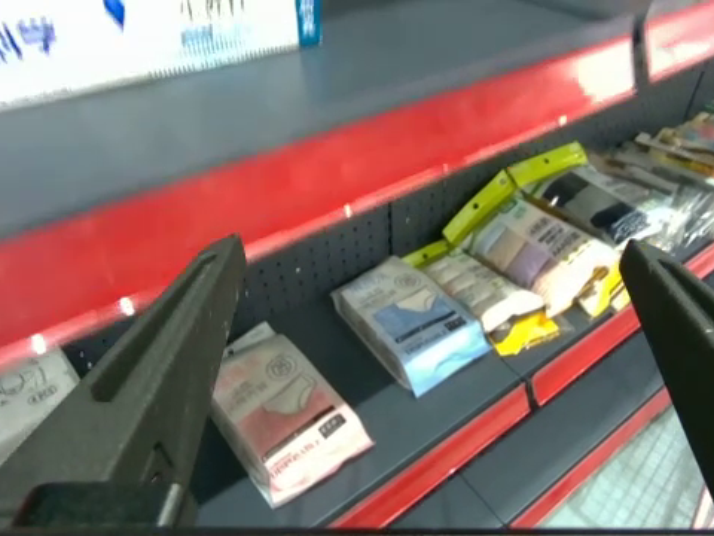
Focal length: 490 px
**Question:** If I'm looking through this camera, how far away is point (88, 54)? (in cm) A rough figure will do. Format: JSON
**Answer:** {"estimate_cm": 27}

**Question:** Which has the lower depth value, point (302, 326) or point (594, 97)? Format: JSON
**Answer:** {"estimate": "point (594, 97)"}

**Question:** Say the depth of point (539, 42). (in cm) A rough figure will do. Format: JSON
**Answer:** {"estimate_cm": 28}

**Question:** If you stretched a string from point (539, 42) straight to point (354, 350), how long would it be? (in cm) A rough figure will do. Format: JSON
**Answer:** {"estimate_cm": 46}

